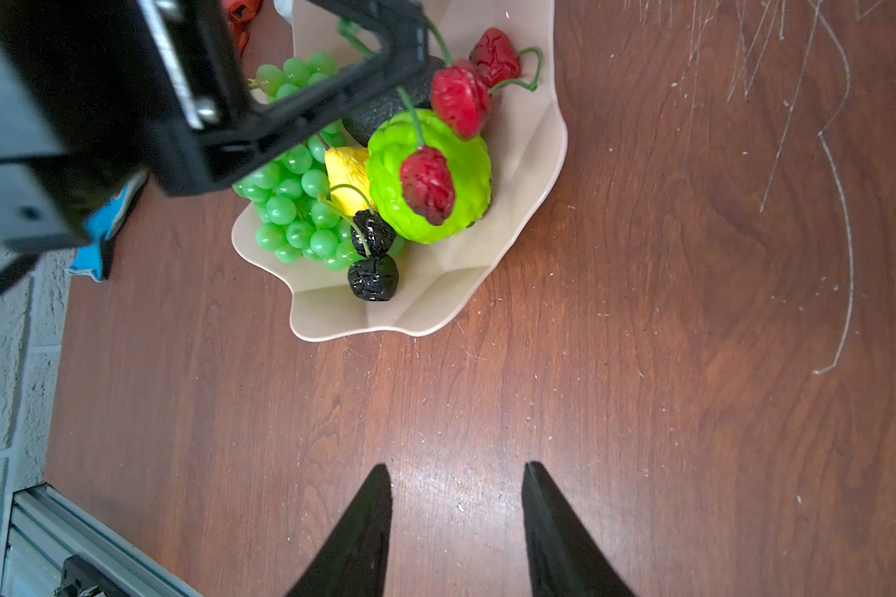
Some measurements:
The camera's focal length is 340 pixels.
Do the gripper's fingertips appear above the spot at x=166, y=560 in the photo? yes
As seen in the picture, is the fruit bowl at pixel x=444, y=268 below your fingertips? no
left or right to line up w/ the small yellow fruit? left
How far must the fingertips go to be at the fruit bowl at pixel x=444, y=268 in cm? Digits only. 14.7
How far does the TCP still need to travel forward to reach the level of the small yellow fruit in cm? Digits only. 17.4
